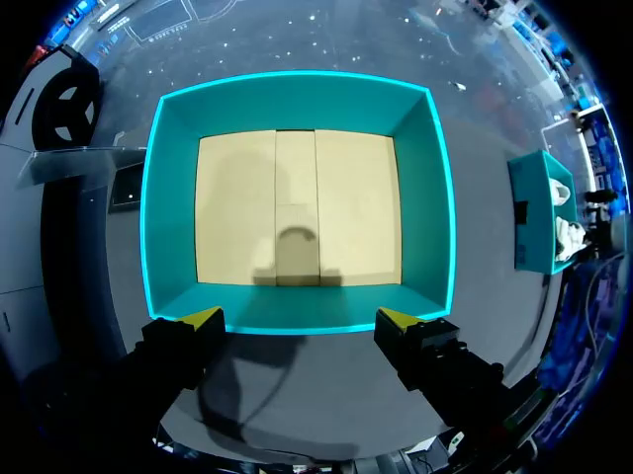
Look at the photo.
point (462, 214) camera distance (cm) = 34
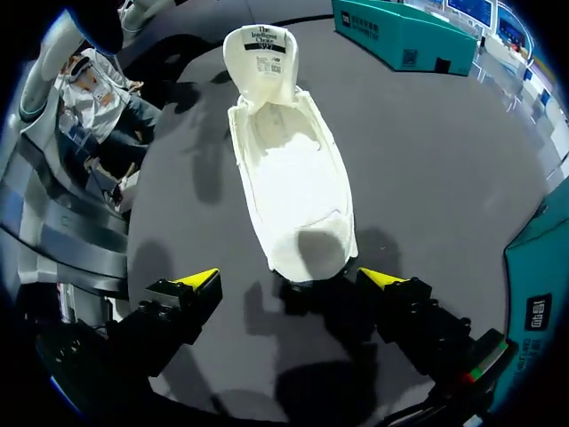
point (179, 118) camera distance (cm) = 38
